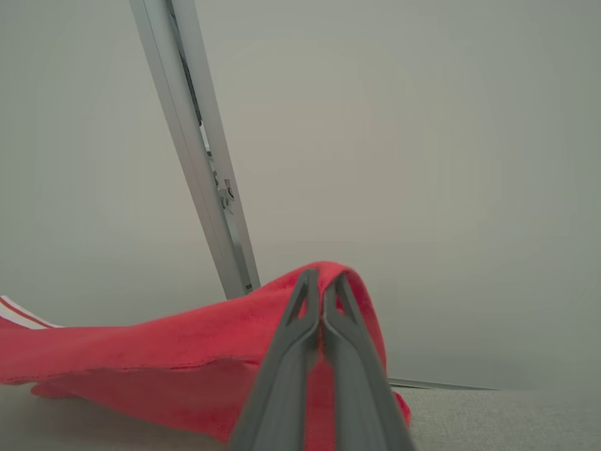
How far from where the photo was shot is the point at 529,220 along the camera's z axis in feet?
1.26

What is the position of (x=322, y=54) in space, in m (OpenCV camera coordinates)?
(0.026, -0.202, 0.380)

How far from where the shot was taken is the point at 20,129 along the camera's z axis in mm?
534

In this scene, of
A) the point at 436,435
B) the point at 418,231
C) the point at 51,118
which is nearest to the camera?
the point at 436,435

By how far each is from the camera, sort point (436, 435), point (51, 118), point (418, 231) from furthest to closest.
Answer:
point (51, 118)
point (418, 231)
point (436, 435)

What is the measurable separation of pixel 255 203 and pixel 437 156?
0.887 feet

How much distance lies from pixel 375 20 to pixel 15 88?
1.803ft

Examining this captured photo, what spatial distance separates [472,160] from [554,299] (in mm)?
252

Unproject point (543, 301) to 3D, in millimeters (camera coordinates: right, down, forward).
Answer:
(362, 113, 429)

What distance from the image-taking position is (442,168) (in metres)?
0.39

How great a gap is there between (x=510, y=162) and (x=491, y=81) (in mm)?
97

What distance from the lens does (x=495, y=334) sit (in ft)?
1.58

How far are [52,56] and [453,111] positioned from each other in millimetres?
558

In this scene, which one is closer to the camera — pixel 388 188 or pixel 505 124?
pixel 505 124

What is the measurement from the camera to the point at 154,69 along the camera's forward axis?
440 millimetres

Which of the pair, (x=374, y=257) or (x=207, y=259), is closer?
(x=374, y=257)

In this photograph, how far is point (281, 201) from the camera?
0.48 m

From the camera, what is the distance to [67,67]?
0.47 m

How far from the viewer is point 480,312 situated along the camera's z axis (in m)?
0.47

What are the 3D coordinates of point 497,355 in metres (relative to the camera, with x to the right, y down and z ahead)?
(0.341, 0.225, 0.498)

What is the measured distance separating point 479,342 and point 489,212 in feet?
0.81

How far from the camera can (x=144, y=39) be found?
0.42 metres

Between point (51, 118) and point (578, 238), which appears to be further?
point (51, 118)
